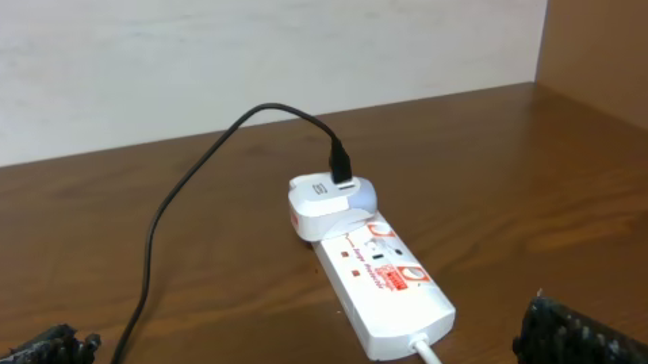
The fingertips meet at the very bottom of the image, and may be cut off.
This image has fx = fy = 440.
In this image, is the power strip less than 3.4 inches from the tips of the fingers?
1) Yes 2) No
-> 2
